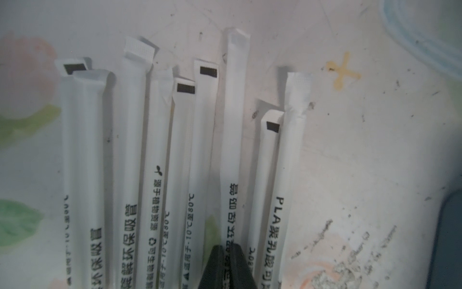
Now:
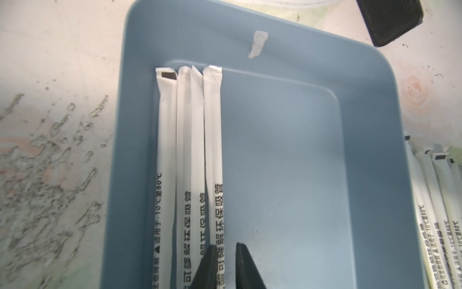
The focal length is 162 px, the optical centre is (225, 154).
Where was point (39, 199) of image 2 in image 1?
out of view
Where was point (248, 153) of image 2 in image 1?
out of view
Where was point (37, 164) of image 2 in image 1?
out of view
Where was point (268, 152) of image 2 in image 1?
out of view
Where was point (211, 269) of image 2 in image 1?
on the gripper
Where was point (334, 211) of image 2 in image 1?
out of view
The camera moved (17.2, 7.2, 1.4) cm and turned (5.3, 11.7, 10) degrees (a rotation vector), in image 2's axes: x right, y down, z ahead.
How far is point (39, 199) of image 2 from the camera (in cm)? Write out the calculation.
Match in image 1: out of view, so can't triangulate
Depth ≈ 9.2 cm
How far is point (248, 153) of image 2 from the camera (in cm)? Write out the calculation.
Match in image 1: out of view, so can't triangulate
Depth ≈ 12.5 cm
